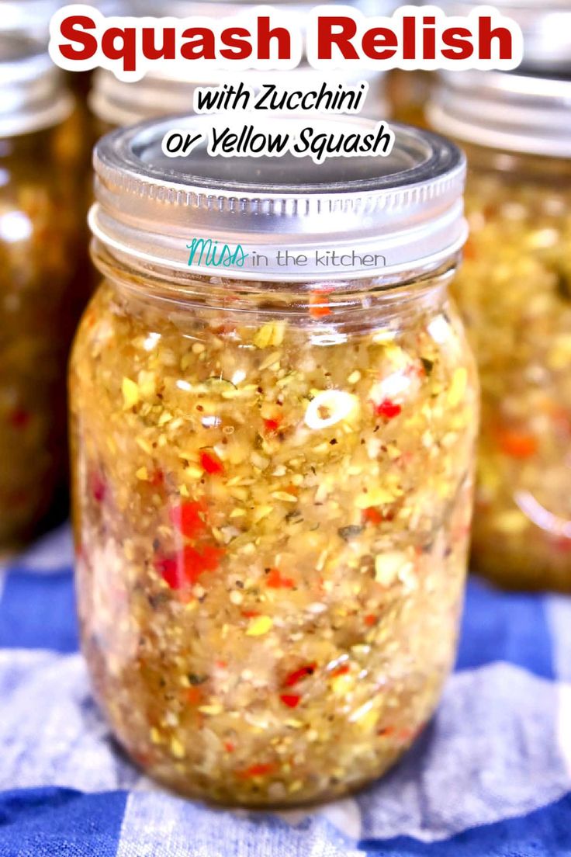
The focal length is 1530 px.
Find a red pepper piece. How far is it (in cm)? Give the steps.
Location: (188, 566)
Endpoints: (161, 575), (223, 553)
Apparent size = √((223 - 161)² + (575 - 553)²) = 66 px
Actual size ≈ 1.3 cm
Depth = focal length · actual size / apparent size = 1530 · 1.3 / 66 = 30.1 cm
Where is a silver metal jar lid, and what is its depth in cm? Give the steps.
Location: (280, 203)
Endpoints: (95, 196), (462, 208)
Apparent size = √((462 - 95)² + (208 - 196)²) = 367 px
Actual size ≈ 7.0 cm
Depth = focal length · actual size / apparent size = 1530 · 7.0 / 367 = 29.2 cm
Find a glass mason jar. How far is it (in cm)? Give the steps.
Location: (271, 461)
Endpoints: (265, 800), (281, 122)
Apparent size = √((281 - 265)² + (800 - 122)²) = 678 px
Actual size ≈ 13.5 cm
Depth = focal length · actual size / apparent size = 1530 · 13.5 / 678 = 30.5 cm
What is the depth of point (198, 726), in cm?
31.5
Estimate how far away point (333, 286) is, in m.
0.290
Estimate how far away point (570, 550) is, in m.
0.399
